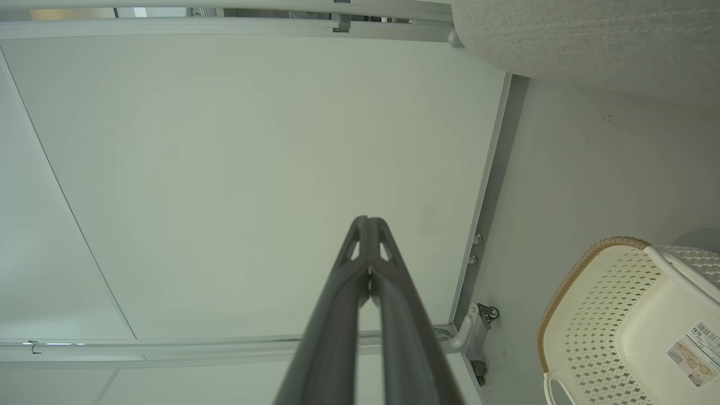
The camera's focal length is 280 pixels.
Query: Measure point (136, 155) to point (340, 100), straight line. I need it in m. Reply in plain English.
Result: Roughly 0.535m.
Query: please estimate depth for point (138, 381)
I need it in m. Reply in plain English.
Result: I'd estimate 0.836m.
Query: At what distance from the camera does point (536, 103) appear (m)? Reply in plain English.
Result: About 0.667m from the camera.
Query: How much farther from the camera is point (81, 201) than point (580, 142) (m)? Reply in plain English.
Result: It's 0.181m farther away.
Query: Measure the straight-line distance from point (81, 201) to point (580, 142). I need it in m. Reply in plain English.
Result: Best guess: 1.225m.
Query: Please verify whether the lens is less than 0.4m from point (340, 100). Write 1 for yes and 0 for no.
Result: 0
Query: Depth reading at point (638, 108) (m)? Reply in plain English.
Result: That's 0.426m.
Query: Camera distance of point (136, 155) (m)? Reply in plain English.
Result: Roughly 0.684m.
